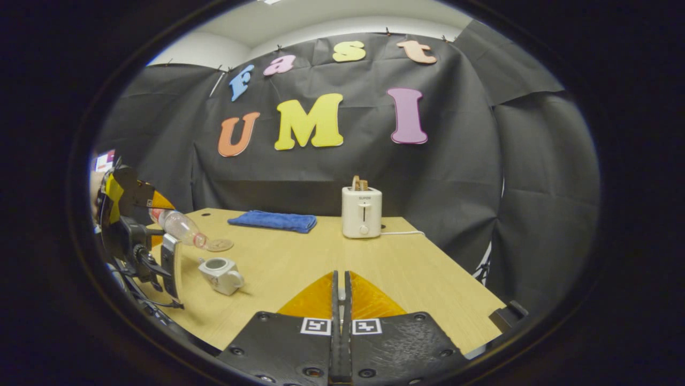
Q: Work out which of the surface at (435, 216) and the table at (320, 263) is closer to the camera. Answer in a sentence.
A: I'd say the table at (320, 263).
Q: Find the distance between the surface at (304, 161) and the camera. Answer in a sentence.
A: The depth is 730 millimetres.
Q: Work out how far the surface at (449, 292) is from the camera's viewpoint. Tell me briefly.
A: Approximately 207 millimetres.
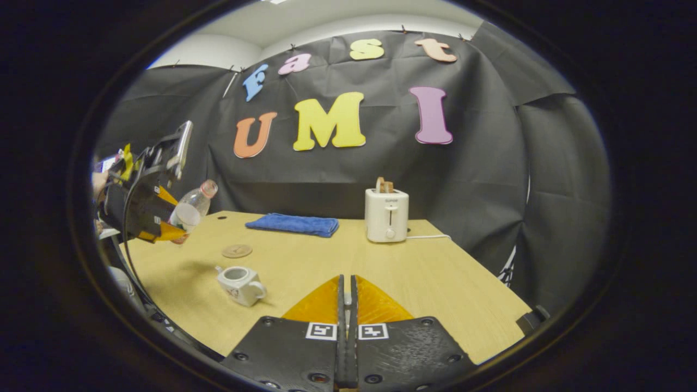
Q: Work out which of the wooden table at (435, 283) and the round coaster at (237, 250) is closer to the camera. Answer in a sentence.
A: I'd say the wooden table.
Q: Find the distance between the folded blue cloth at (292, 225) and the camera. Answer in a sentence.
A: The depth is 591 millimetres.
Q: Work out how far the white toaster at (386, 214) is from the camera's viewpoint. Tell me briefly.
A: Approximately 475 millimetres.
